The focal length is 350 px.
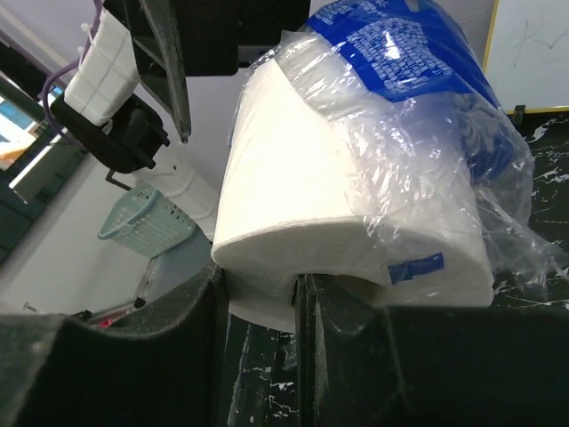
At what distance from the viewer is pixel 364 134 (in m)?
0.098

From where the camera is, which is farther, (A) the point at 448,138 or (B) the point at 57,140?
(B) the point at 57,140

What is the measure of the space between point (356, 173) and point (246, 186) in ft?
0.113

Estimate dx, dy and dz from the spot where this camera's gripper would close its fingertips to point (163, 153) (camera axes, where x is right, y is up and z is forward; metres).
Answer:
(-0.175, 0.112, 0.375)

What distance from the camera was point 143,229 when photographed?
0.997 metres

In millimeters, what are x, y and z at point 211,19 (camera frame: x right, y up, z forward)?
(-42, 112, 197)

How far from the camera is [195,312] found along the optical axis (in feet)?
0.258

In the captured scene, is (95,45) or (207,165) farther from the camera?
(207,165)

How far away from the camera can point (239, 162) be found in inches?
4.64

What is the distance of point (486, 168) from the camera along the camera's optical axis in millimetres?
111

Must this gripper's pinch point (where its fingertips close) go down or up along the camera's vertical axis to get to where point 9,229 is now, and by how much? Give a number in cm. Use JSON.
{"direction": "down", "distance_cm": 5.7}

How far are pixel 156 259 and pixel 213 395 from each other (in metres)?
1.089

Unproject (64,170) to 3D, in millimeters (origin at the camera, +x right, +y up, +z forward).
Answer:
(-1441, 303, 2260)

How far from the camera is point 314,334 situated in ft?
0.273

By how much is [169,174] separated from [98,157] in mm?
100

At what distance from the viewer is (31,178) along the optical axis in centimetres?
87.4

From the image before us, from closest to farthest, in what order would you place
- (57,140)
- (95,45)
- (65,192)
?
(95,45) < (57,140) < (65,192)

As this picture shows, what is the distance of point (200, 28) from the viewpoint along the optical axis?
198 mm

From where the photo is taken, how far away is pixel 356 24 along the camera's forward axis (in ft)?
0.395

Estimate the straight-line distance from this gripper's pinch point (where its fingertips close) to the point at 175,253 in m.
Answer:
0.957

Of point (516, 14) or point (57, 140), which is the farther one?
point (57, 140)

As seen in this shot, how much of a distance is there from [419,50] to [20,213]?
2.468 meters

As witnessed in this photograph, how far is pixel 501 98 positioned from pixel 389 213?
605 millimetres

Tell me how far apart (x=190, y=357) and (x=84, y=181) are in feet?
8.691

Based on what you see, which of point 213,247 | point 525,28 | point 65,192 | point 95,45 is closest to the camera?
point 213,247

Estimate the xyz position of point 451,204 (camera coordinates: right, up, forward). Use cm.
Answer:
(4.4, 0.3, 9.1)

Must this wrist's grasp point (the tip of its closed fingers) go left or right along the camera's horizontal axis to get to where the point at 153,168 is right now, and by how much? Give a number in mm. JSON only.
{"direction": "left", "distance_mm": 187}
